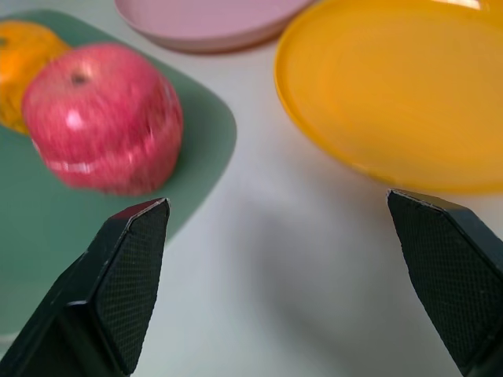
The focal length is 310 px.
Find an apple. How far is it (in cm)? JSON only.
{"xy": [102, 118], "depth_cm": 13.8}
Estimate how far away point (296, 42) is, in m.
0.243
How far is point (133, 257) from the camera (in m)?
0.071
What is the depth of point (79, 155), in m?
0.144
